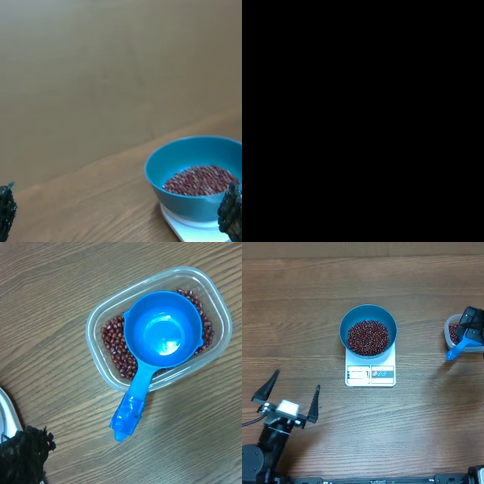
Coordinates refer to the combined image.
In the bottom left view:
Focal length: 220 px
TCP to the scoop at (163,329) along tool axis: 0.19m.
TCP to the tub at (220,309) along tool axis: 0.18m.
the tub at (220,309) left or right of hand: Right.
